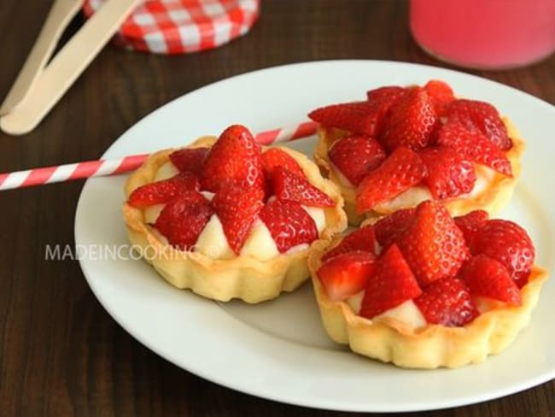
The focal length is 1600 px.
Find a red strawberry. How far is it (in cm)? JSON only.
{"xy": [433, 243], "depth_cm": 59.0}
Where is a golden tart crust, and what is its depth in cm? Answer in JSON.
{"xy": [428, 335], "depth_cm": 57.7}
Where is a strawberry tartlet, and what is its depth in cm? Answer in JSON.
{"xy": [427, 286], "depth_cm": 58.9}
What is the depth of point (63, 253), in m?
0.691
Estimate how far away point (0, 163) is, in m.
0.756
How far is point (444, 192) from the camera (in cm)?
65.3
